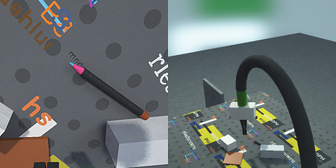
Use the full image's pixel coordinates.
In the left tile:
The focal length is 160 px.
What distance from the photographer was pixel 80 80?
179 millimetres

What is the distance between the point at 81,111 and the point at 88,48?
0.247 ft

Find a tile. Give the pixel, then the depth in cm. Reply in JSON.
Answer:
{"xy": [19, 156], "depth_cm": 19.6}

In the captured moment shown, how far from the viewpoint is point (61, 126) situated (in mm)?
197

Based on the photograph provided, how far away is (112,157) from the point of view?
19.4 centimetres

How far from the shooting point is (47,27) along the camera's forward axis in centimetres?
15.3

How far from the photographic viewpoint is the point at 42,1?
0.477 ft

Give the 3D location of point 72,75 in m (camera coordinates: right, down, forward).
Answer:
(-0.014, -0.008, 0.176)

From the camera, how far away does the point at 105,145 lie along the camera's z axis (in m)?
0.222

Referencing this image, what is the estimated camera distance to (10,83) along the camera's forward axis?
6.48 inches

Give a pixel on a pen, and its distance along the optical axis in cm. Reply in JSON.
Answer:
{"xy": [110, 91], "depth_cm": 18.1}

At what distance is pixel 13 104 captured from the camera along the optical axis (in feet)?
0.570

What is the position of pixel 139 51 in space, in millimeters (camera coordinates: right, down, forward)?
(56, -32, 181)
